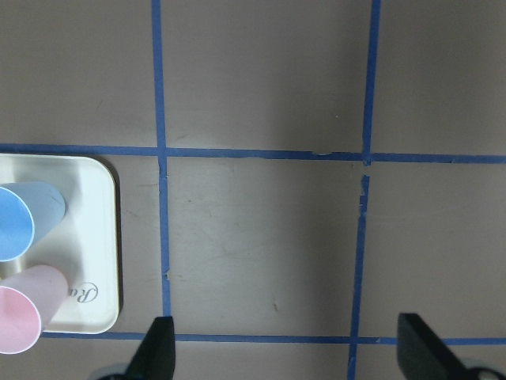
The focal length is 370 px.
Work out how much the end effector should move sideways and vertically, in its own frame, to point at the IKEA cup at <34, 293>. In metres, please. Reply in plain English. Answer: To line the gripper up with the IKEA cup at <34, 293> in its own frame, it should move 0.246 m to the left and 0.075 m down.
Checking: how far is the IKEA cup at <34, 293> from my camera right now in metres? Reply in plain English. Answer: The IKEA cup at <34, 293> sits about 0.385 m away.
